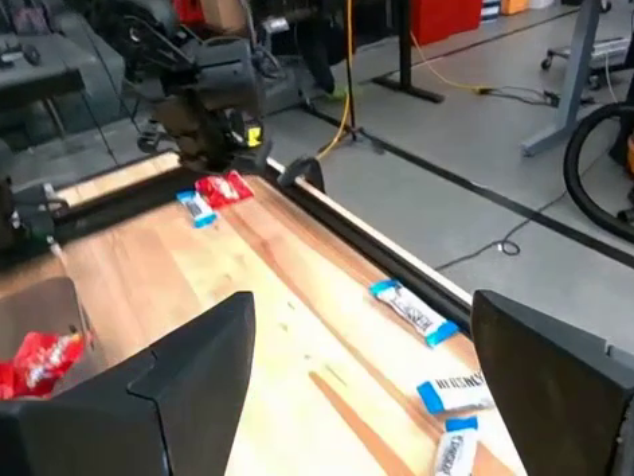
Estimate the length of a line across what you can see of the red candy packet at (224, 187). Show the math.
Actual size: about 6.7 cm
Edge pixels: (203, 195), (244, 181)
Size in the image = sqrt((244 - 203)^2 + (195 - 181)^2) = 43 px
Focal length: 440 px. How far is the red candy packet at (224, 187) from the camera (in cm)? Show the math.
Depth = focal length * actual size / size in the image = 440 * 6.7 / 43 = 68.6 cm
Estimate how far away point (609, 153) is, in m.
2.272
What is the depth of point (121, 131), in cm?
331.6
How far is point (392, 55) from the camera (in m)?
4.115
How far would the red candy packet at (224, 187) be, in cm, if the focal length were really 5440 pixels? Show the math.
Depth = focal length * actual size / size in the image = 5440 * 6.7 / 43 = 847.6 cm
